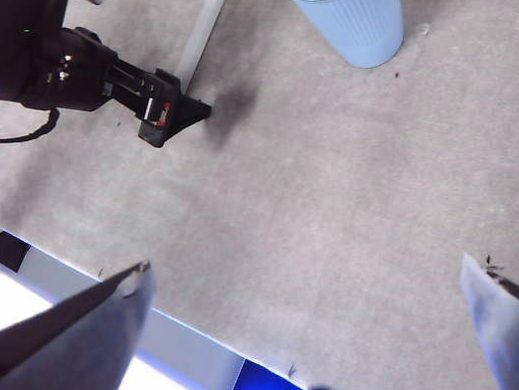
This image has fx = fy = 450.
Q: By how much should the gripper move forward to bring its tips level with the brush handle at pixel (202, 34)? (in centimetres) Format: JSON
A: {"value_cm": 36.9}
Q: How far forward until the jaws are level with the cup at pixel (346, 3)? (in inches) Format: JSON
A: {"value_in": 7.9}
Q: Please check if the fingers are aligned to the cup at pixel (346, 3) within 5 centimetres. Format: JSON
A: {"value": false}
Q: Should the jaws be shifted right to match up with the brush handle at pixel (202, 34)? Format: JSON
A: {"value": false}
